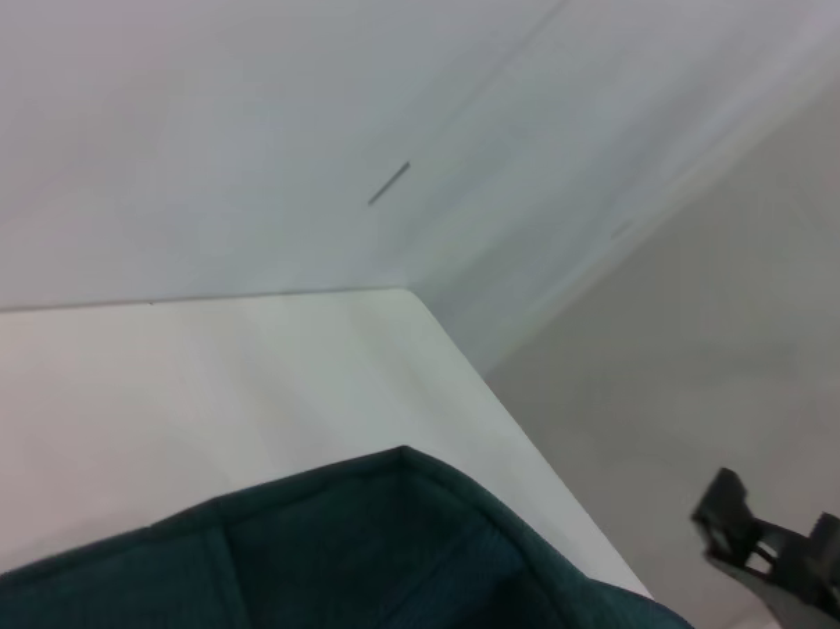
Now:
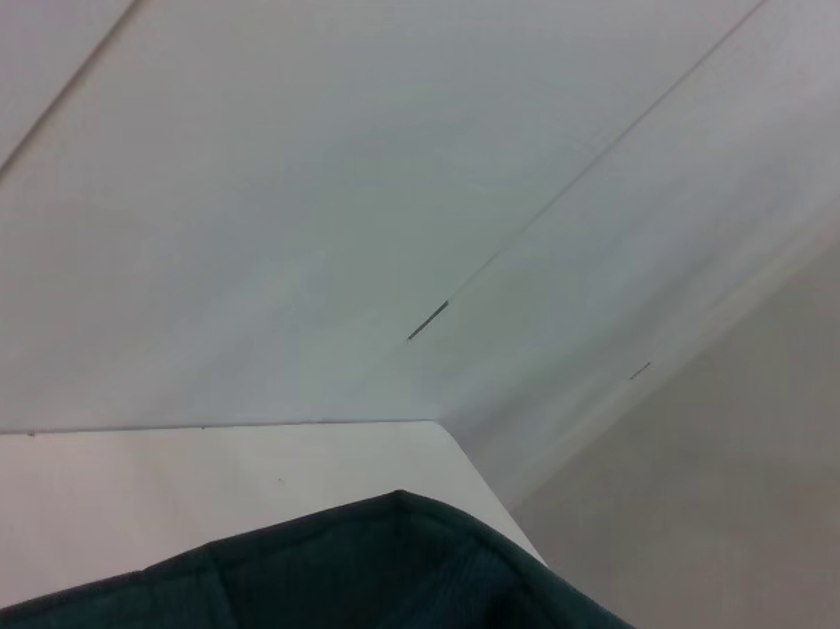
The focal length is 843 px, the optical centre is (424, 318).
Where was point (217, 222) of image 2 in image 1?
[136, 76]
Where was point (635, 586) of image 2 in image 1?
[606, 443]
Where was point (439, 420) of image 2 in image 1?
[409, 286]
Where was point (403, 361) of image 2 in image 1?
[365, 230]
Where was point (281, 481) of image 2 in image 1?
[239, 356]
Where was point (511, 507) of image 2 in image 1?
[486, 370]
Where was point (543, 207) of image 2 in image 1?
[512, 58]
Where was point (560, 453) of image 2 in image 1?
[535, 317]
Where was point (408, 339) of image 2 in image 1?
[370, 206]
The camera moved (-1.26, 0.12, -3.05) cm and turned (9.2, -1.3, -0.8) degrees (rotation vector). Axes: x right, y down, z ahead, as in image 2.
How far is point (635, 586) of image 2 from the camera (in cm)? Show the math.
Same point in image 1: (606, 443)
Lens distortion: small
With the camera's turn undone = (606, 443) rotated by (-9.2, 1.3, 0.8) degrees = (631, 590)
Shift in x = 631 − 635 = -4 px, too small to triangulate
Depth ≈ 158.6 cm
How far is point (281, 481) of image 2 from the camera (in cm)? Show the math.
Same point in image 1: (239, 356)
Lens distortion: small
With the camera's turn undone = (239, 356) rotated by (-9.2, 1.3, 0.8) degrees = (254, 491)
Shift in x = 254 − 281 = -27 px
Pixels from centre = 254 − 424 = -170 px
Depth = (focal length × move right − pixels from centre × move ahead) / shift = (843 × (-1.26) − (-170) × (-3.05)) / (-27) = (-1062.18 − 518.5) / (-27) = -1580.68 / (-27) = 58.5 cm
